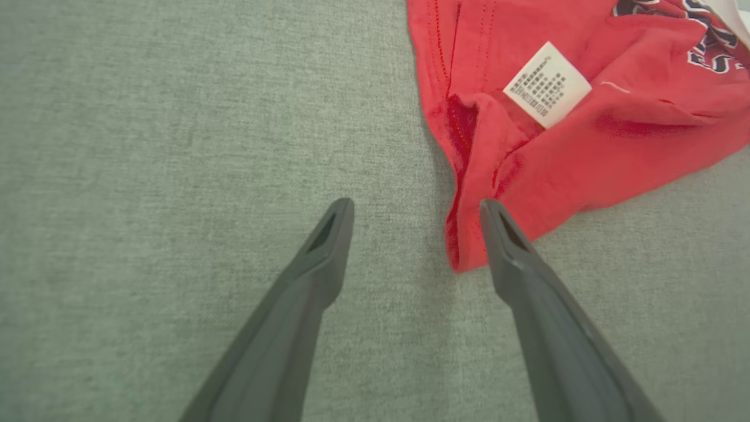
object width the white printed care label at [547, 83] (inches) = 1.1
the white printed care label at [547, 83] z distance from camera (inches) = 5.2
